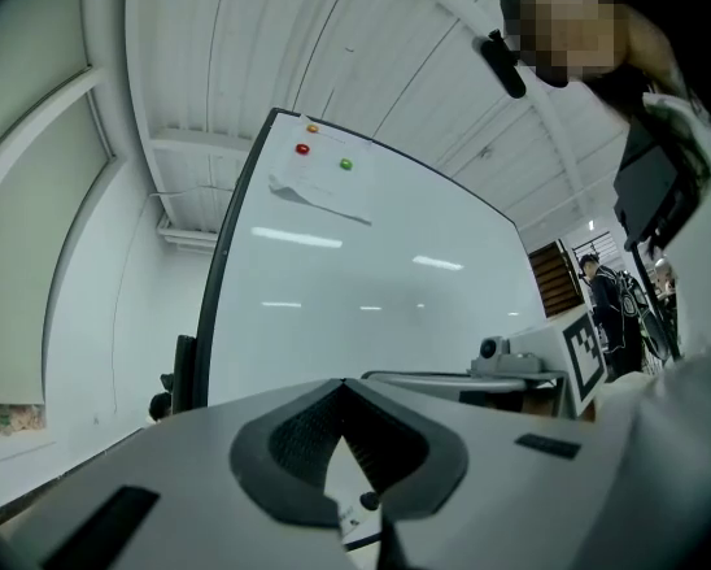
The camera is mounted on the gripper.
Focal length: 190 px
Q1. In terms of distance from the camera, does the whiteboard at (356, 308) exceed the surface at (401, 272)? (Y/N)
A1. N

